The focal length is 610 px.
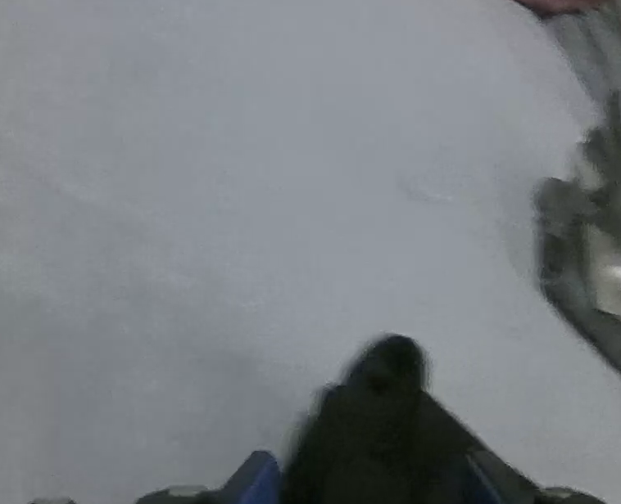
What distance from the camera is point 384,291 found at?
0.277 meters

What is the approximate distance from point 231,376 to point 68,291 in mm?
60

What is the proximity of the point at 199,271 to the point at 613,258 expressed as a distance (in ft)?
0.963

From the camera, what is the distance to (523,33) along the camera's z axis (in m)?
0.776

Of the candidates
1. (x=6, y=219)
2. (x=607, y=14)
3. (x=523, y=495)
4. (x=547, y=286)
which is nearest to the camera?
(x=523, y=495)

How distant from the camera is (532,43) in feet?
2.578

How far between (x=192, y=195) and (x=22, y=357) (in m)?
0.096

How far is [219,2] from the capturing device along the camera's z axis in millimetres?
314

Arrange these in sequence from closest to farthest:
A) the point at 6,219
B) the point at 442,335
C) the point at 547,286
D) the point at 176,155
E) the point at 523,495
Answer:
1. the point at 523,495
2. the point at 6,219
3. the point at 176,155
4. the point at 442,335
5. the point at 547,286

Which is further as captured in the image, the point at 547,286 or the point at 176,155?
the point at 547,286

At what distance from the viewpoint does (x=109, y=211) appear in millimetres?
199

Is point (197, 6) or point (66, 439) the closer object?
point (66, 439)

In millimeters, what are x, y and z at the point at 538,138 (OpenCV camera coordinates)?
(217, -114, 561)

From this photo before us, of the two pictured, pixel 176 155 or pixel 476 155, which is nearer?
pixel 176 155

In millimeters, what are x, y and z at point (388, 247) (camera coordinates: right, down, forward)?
(38, -2, 299)

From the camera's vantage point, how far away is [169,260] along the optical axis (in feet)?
0.675

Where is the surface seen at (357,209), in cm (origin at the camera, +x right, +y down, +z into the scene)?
(2.2, -2.0, 29.7)

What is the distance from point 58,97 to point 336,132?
0.154 meters

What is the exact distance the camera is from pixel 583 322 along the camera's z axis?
0.401 metres

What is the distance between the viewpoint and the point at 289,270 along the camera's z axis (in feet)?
0.798

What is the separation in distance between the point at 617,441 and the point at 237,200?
30.1 centimetres

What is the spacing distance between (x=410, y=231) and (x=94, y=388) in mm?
198

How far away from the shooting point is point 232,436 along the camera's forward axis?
0.185 m
